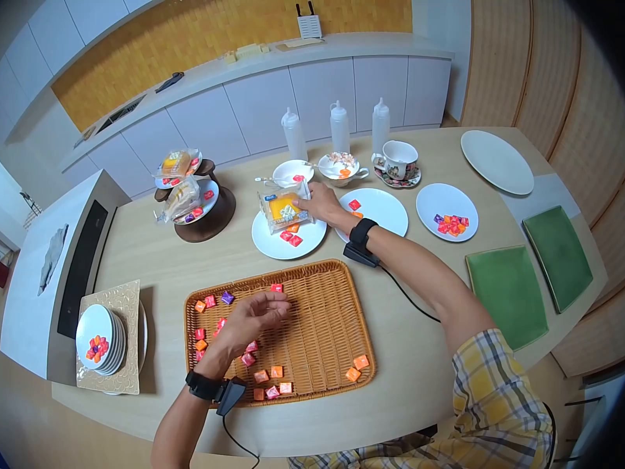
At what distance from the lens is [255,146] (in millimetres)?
1809

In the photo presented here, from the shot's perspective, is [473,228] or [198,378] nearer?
[198,378]

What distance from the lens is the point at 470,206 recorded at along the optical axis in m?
0.52

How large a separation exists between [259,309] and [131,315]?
36.0 centimetres

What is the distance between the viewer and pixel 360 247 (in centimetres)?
40.4

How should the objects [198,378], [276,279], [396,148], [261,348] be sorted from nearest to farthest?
1. [198,378]
2. [261,348]
3. [276,279]
4. [396,148]

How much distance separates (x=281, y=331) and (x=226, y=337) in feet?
0.48

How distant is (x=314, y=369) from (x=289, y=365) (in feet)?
0.16

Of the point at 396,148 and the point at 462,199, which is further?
the point at 396,148

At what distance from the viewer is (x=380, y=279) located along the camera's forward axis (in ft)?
1.46

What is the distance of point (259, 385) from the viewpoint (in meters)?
0.37

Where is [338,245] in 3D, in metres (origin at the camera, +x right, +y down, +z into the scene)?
(0.057, 0.024, 0.527)

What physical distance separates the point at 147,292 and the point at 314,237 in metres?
0.46

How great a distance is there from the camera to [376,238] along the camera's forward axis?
0.39 meters

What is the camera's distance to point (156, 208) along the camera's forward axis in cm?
72.0

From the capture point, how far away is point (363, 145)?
688 millimetres

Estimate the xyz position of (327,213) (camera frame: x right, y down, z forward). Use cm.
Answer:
(2.8, -3.9, 44.5)

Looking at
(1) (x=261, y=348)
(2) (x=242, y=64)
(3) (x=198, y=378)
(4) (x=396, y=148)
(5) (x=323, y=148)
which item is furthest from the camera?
(2) (x=242, y=64)

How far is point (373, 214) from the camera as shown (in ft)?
1.77

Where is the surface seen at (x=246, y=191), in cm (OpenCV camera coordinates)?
(-18.9, -12.6, 67.4)

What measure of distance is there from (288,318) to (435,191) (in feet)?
1.51

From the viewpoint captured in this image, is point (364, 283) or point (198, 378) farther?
point (364, 283)

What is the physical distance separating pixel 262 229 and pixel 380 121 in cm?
41.8
